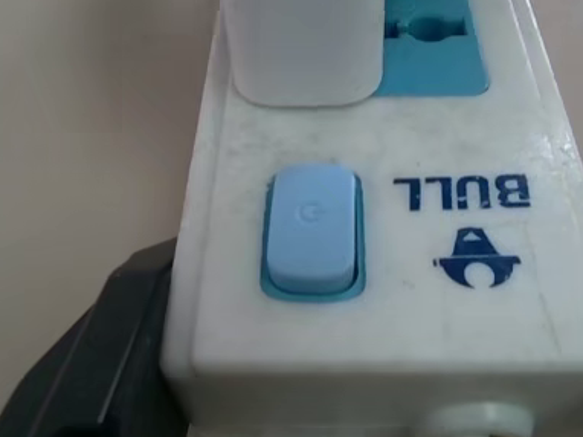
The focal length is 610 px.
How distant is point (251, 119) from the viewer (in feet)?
0.297

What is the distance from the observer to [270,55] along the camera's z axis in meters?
0.084

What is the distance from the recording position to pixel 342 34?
82 mm

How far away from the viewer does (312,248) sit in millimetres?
74

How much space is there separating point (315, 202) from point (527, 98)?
0.039m

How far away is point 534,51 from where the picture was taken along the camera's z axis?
0.097 meters

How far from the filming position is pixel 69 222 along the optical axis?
11.8 cm

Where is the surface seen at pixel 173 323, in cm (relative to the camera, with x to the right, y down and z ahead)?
(-1.4, 1.2, 7.2)

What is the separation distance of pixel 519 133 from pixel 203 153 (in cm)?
4.6

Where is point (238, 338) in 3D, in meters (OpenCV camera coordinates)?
(-0.006, 0.014, 0.070)

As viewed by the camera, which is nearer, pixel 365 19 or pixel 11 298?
pixel 365 19

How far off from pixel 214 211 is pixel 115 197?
4.6 centimetres

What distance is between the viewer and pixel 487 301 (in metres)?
0.072

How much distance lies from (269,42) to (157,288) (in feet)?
0.119

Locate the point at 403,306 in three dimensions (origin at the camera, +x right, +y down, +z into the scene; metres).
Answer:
(0.014, 0.011, 0.072)

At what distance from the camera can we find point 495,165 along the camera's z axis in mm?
83

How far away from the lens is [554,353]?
0.220 ft

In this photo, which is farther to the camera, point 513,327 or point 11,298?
point 11,298

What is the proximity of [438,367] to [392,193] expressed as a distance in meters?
0.025
